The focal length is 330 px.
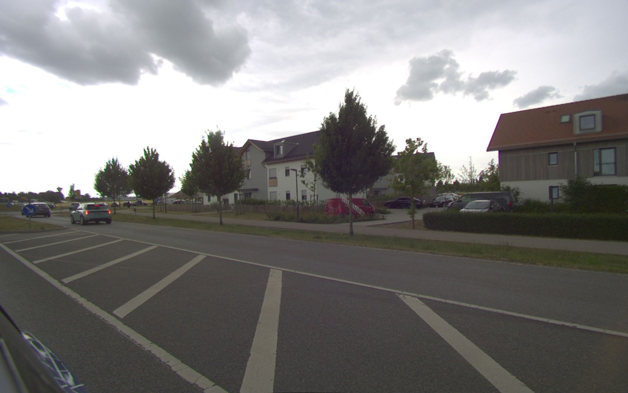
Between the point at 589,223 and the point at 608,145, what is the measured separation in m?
16.5

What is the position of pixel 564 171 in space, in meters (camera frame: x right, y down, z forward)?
(21.41, -1.96, 27.43)

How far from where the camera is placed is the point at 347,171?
14894 millimetres

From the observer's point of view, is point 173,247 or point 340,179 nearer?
point 173,247

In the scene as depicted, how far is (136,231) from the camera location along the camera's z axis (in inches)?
689

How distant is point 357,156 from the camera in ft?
53.4

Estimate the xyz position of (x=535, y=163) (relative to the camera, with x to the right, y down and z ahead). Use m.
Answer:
(19.93, -2.70, 28.75)

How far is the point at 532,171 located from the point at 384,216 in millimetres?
13665

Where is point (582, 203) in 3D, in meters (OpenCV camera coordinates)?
(20.60, 0.62, 24.63)

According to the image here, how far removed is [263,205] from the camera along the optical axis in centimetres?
3693

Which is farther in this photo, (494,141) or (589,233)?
(494,141)

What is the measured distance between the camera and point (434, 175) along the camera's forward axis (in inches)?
837

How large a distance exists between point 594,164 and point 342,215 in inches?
814

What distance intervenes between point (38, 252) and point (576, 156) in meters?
34.9

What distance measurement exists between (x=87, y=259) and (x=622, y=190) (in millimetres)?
31538

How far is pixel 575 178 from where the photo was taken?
83.0ft

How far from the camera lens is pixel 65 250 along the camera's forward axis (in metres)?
10.3

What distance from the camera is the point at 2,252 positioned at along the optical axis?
9951mm

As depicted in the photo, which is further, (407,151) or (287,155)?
(287,155)

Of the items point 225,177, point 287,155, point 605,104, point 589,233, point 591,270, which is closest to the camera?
point 591,270

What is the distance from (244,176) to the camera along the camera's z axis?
24.2 meters

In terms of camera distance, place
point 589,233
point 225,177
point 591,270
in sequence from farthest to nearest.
point 225,177
point 589,233
point 591,270

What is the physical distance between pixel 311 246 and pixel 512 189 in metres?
27.0
